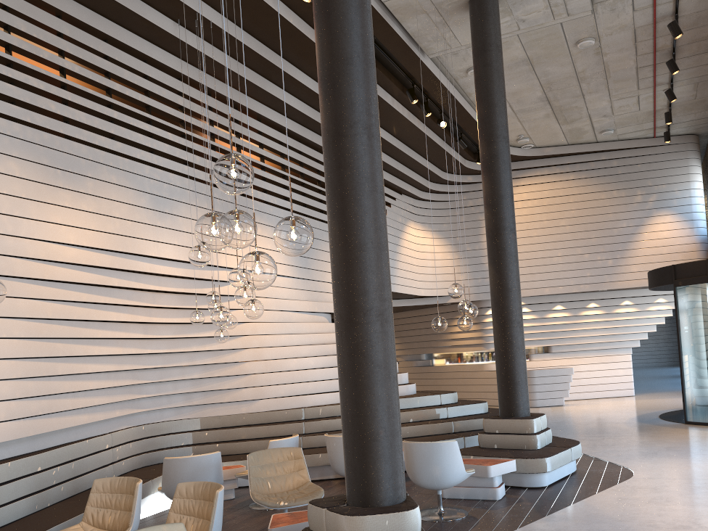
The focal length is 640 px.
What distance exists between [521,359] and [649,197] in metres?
9.29

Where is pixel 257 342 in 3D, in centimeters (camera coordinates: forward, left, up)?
(890, 136, -107)

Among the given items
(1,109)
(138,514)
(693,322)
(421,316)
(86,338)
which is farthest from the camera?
(421,316)

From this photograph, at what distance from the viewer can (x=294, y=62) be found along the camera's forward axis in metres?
9.35

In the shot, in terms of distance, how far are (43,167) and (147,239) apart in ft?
4.63

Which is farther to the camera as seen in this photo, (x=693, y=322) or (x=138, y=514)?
(x=693, y=322)

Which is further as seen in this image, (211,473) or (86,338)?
(86,338)

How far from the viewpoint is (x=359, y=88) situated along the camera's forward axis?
4071mm

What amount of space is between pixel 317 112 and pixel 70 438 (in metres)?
6.40

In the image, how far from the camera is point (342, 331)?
3.92 metres

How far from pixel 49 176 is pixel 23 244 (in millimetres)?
753

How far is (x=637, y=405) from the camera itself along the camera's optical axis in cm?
1425

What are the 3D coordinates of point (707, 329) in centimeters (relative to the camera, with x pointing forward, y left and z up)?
(1063, -589, -107)

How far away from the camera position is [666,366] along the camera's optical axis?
28663 millimetres

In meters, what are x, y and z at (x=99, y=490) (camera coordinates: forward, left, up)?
(5.04, 2.08, -1.83)

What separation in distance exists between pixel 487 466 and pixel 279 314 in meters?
4.15

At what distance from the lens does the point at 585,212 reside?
15518 millimetres

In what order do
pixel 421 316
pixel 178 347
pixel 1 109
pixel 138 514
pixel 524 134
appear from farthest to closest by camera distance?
pixel 421 316 → pixel 524 134 → pixel 178 347 → pixel 1 109 → pixel 138 514

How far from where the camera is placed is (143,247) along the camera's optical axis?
714 cm

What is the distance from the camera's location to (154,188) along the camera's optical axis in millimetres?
7451

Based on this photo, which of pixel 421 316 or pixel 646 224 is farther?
pixel 421 316

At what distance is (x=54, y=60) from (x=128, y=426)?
4167 millimetres

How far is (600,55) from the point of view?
1076 cm
